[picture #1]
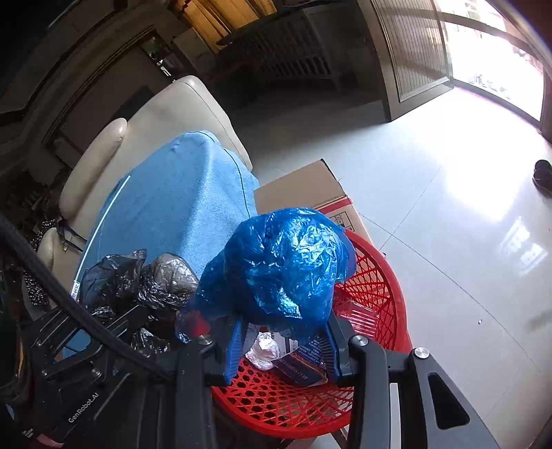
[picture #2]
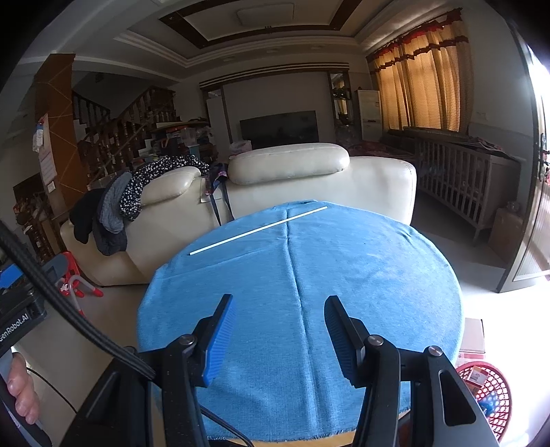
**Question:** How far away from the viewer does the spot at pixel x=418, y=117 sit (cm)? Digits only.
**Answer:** 253.6

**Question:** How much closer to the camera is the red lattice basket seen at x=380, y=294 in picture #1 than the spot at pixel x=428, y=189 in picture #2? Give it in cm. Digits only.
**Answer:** 179.7

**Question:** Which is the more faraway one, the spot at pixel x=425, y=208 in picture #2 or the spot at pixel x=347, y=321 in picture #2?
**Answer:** spot at pixel x=425, y=208 in picture #2

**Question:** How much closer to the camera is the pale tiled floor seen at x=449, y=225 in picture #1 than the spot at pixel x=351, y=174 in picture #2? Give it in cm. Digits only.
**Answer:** 23.0

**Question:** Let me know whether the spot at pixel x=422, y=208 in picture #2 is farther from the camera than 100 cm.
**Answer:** Yes.

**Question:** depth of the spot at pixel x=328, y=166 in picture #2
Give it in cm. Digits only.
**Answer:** 84.4

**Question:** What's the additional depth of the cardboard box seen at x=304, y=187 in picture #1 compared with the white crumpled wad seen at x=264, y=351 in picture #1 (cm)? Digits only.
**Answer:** 19.6

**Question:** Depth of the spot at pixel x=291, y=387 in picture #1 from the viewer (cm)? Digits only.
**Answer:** 25.1

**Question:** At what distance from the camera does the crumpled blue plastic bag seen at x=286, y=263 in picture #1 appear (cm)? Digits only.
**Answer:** 8.8

